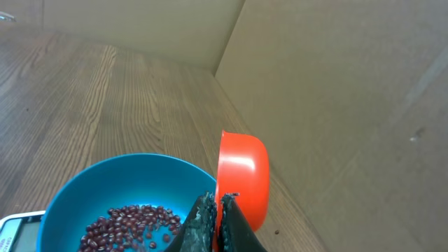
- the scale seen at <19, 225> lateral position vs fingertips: 21 cm left.
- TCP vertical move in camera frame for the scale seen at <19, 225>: Down.
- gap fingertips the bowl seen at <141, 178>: 20 cm.
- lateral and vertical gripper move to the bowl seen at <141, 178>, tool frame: 10 cm left / 10 cm down.
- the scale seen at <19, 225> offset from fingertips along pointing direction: 10 cm.
